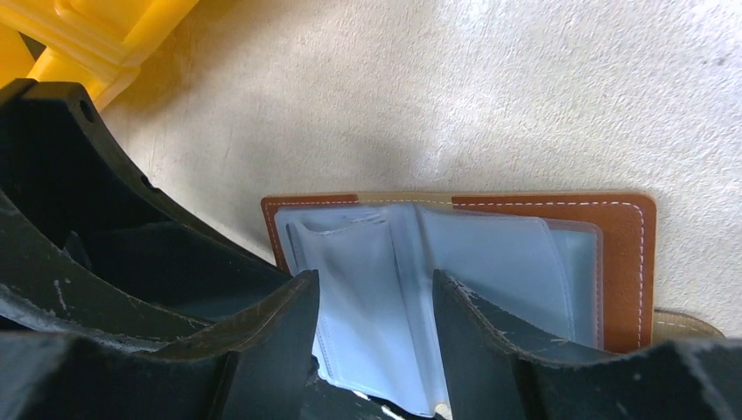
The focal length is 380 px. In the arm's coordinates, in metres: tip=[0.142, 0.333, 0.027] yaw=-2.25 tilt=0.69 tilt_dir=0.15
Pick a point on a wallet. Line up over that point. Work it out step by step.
Wallet: pixel (549, 253)
Spot straight below the gripper: (386, 271)
Gap right in the image ≈ 0.059 m
Gap up in the image ≈ 0.022 m
Image right, in the arm's axes = (cos(yaw), sin(yaw)) = (cos(-2.25), sin(-2.25)) = (-0.628, -0.778)
Image up, in the arm's axes = (-sin(yaw), cos(yaw)) = (0.778, -0.628)
Move = gap right · image right + gap up · image up = 0.059 · (-0.628, -0.778) + 0.022 · (0.778, -0.628) = (-0.020, -0.060) m
Goal = tip + move = (0.142, 0.333) + (-0.020, -0.060) = (0.122, 0.273) m
Length of the move = √((-0.020)² + (-0.060)²) = 0.063 m
Lined up before the move (within 0.02 m)? 0.063 ≥ 0.02, so no
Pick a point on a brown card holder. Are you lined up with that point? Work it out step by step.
Brown card holder: pixel (622, 212)
Spot straight below the gripper: (386, 271)
Gap right in the image ≈ 0.077 m
Gap up in the image ≈ 0.039 m
Image right, in the arm's axes = (cos(yaw), sin(yaw)) = (cos(-2.25), sin(-2.25)) = (-0.628, -0.778)
Image up, in the arm's axes = (-sin(yaw), cos(yaw)) = (0.778, -0.628)
Move = gap right · image right + gap up · image up = 0.077 · (-0.628, -0.778) + 0.039 · (0.778, -0.628) = (-0.018, -0.084) m
Goal = tip + move = (0.142, 0.333) + (-0.018, -0.084) = (0.124, 0.249) m
Length of the move = √((-0.018)² + (-0.084)²) = 0.086 m
Lined up (within 0.02 m)? 0.086 ≥ 0.02, so no
